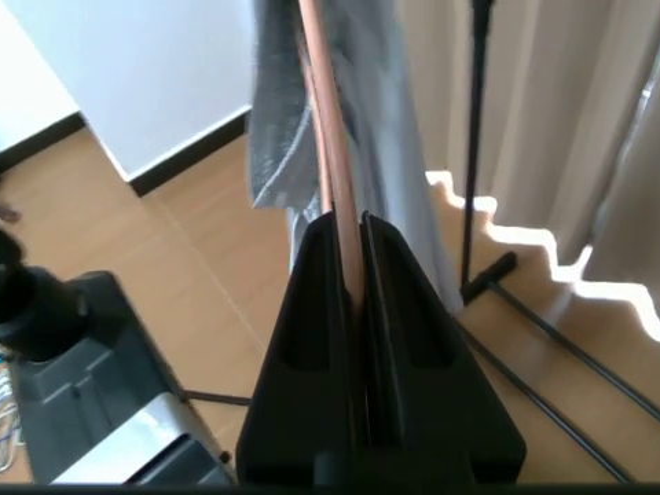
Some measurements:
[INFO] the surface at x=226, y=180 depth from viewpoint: 1.70 m
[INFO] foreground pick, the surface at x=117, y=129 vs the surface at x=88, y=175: The surface at x=117, y=129
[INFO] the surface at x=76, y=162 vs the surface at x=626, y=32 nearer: The surface at x=626, y=32
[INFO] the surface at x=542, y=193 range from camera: 1.08 m
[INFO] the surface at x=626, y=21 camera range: 0.70 m
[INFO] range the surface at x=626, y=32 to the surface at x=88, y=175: 2.00 m
